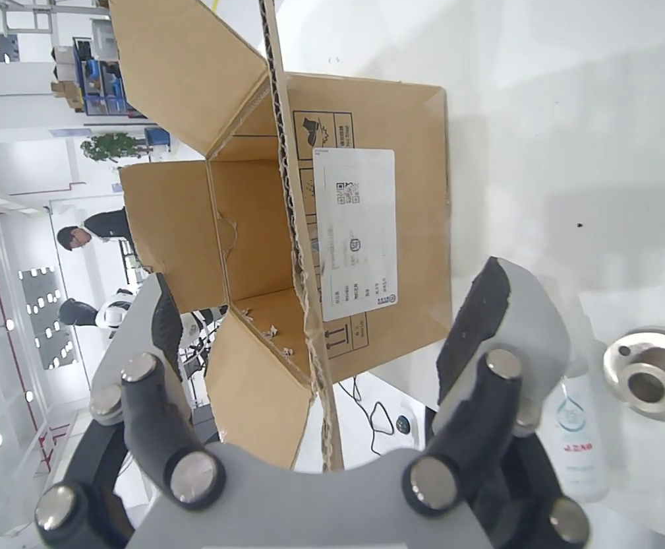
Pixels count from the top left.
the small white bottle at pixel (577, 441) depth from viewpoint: 20.7 cm.
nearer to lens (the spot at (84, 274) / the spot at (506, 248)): The spot at (506, 248).
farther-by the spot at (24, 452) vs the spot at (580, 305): 550.2 cm.
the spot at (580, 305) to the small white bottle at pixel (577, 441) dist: 9.0 cm.
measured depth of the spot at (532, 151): 22.4 cm.
